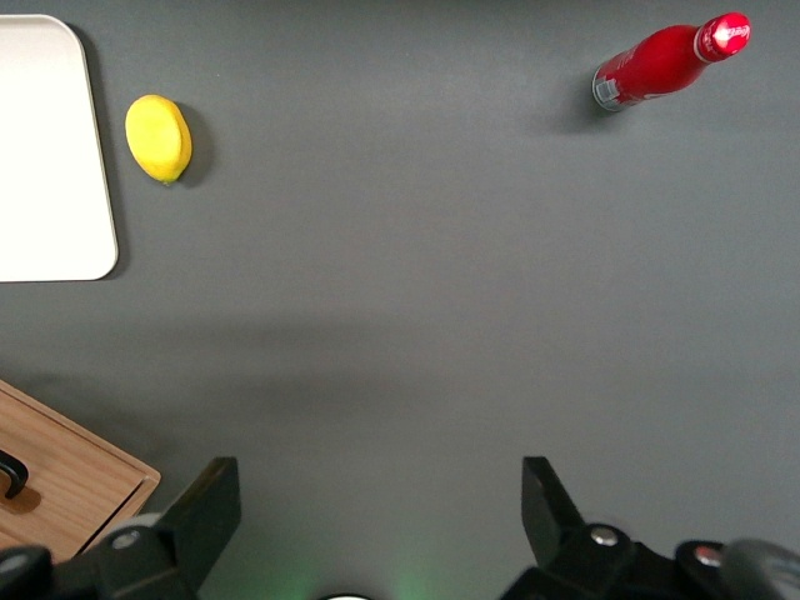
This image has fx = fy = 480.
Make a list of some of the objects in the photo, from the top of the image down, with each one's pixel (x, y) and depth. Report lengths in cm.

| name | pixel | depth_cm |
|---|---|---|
| red bottle | [670, 59] | 37.4 |
| yellow lemon | [158, 134] | 47.8 |
| white tray | [56, 218] | 53.0 |
| wooden box | [79, 484] | 52.5 |

